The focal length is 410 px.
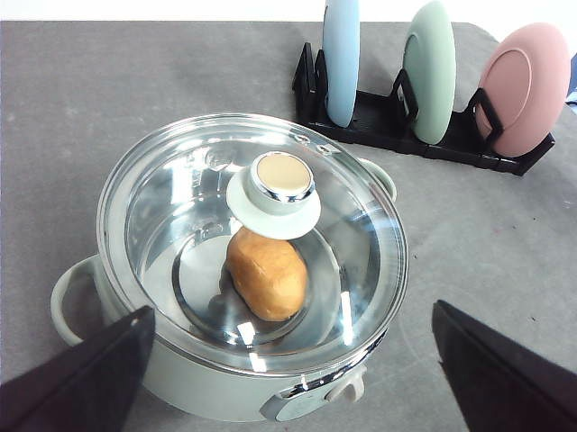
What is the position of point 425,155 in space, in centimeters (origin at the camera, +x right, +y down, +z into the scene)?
(20.5, -9.8, 66.9)

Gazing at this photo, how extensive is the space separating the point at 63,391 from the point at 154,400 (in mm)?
313

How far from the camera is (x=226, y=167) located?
404 mm

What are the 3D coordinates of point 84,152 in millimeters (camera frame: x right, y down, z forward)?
(-260, -76, 496)

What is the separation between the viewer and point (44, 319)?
373mm

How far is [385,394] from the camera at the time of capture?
41.7cm

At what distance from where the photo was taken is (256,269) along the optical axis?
34.9cm

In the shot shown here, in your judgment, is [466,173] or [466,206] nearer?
[466,206]

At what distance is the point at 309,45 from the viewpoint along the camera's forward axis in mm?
653

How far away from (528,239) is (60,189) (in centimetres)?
63.5

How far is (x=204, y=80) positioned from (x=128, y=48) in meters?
0.127

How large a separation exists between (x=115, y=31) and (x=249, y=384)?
2.034 feet

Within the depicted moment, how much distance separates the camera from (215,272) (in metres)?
0.411

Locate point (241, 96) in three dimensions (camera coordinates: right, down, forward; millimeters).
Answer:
(-92, -186, 641)

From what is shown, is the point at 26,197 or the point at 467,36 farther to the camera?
the point at 467,36

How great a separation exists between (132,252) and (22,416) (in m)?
0.257

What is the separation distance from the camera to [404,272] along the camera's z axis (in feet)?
1.089

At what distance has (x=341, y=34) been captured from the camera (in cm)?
50.9

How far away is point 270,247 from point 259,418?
0.134 metres

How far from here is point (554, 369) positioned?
3.37 inches

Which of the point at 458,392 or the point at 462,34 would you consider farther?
the point at 462,34

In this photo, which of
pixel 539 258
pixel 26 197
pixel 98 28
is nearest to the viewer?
pixel 26 197

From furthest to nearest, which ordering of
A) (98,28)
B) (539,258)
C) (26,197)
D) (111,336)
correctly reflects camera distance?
(98,28)
(539,258)
(26,197)
(111,336)
